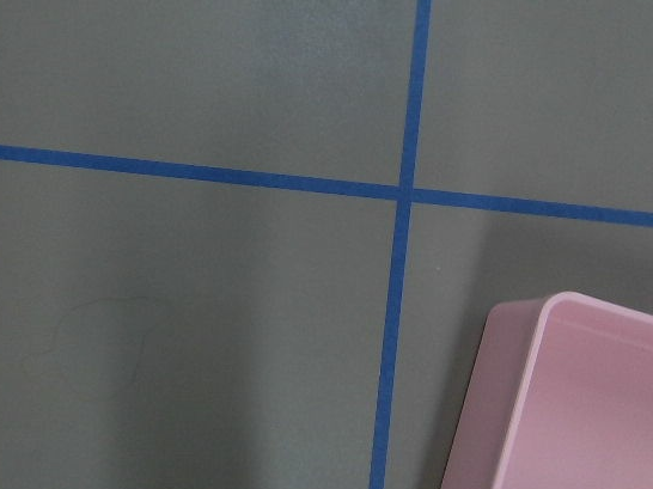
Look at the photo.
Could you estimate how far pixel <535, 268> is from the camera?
15.3 in
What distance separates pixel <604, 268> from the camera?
15.4 in
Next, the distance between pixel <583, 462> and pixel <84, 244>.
14.7 in
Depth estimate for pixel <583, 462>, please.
15.0 in
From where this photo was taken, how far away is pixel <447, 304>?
15.2 in
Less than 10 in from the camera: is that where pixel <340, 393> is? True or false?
False
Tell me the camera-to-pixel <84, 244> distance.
14.8 in
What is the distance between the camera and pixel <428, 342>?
15.1 in
